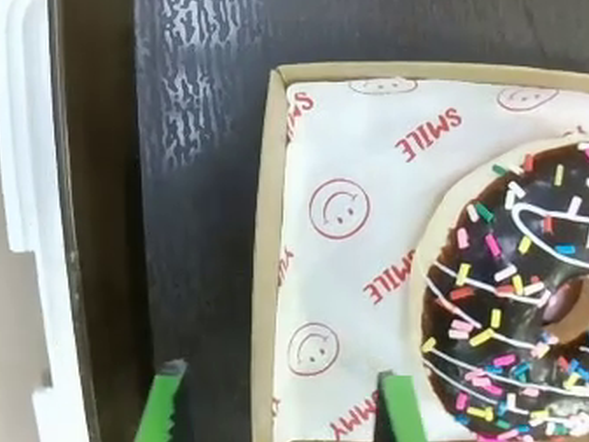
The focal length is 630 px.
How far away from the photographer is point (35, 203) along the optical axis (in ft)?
1.213

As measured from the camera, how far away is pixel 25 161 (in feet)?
1.181

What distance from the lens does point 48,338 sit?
395 millimetres

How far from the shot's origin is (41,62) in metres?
0.358
